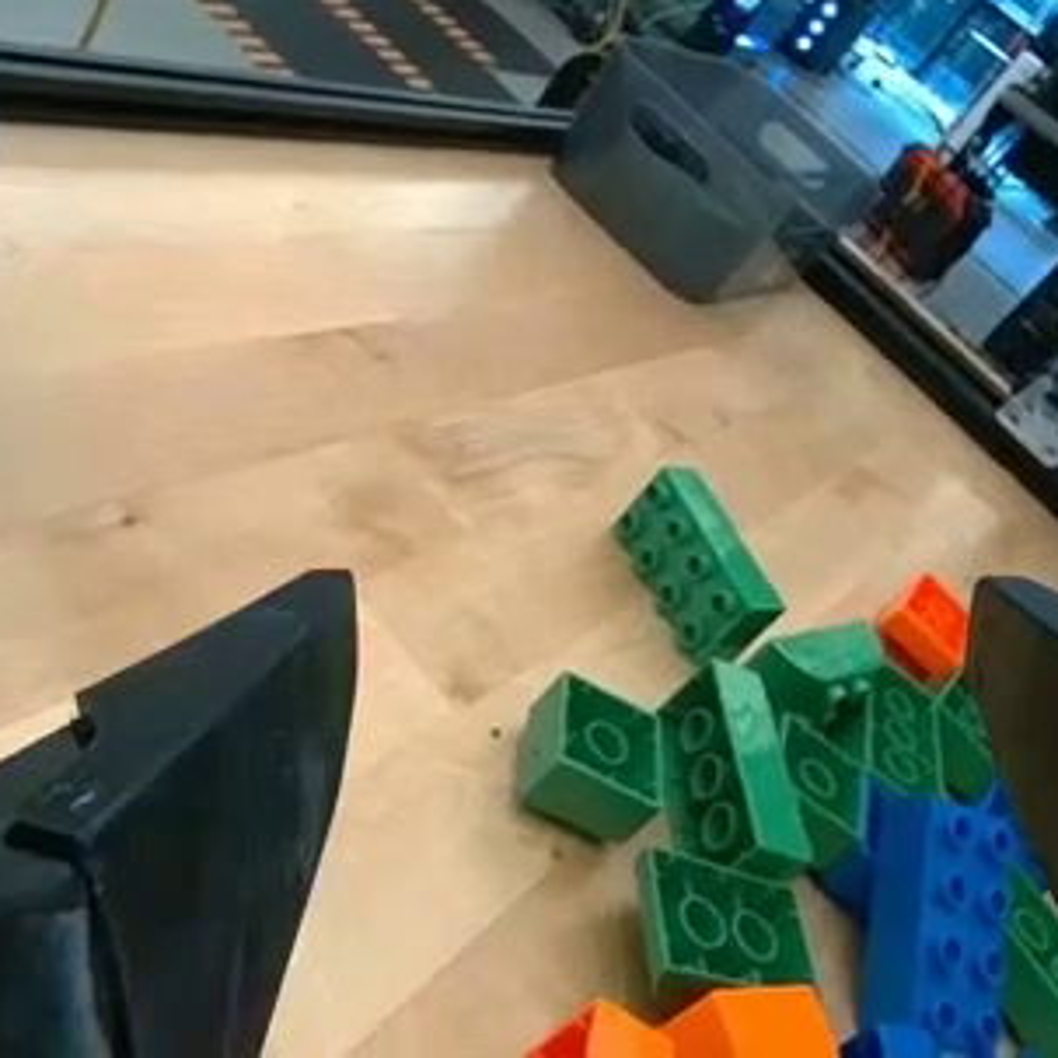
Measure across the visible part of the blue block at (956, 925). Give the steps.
Physical size ~ 3.8 cm
Opposite edges: (869, 919), (1005, 929)
Apparent size = sqrt((1005 - 869)**2 + (929 - 919)**2) = 136 px
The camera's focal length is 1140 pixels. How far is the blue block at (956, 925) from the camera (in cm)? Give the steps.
Distance = focal length * physical size / apparent size = 1140 * 3.8 / 136 = 31.9 cm
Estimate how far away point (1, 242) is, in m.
0.343
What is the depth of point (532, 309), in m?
0.518
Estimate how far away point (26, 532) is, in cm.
27.2
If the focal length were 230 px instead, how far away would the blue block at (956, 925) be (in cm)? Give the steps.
Distance = focal length * physical size / apparent size = 230 * 3.8 / 136 = 6.4 cm
